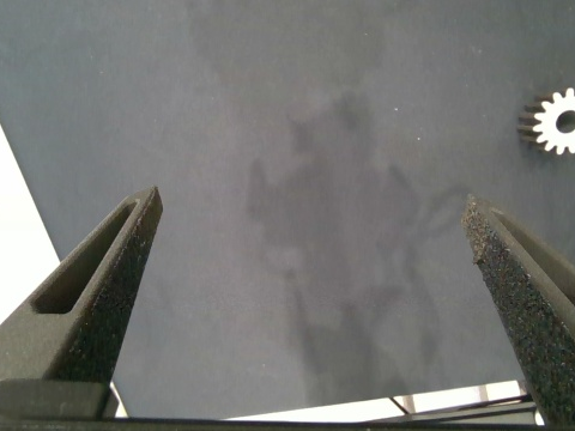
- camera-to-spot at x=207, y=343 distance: 369 millimetres
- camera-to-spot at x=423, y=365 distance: 351 millimetres
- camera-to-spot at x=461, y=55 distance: 282 millimetres
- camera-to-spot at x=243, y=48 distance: 295 millimetres
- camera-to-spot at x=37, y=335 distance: 70 millimetres
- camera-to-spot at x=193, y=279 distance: 352 millimetres
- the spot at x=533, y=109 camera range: 278 millimetres
